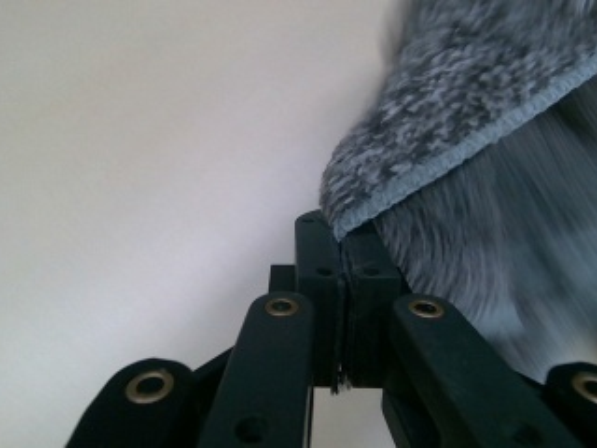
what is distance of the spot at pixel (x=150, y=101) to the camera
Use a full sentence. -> The spot at pixel (x=150, y=101) sits 219 millimetres from the camera.
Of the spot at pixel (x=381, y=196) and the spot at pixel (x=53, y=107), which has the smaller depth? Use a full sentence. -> Depth-wise, of the spot at pixel (x=381, y=196) and the spot at pixel (x=53, y=107), the nearer is the spot at pixel (x=381, y=196).
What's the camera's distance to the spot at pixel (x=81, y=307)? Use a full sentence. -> From the lens, the spot at pixel (x=81, y=307) is about 166 millimetres away.
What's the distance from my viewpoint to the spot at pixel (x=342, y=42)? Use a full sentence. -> Seen from the camera, the spot at pixel (x=342, y=42) lies at a depth of 239 millimetres.
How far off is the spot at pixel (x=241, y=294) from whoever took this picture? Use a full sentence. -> The spot at pixel (x=241, y=294) appears at a camera distance of 167 millimetres.
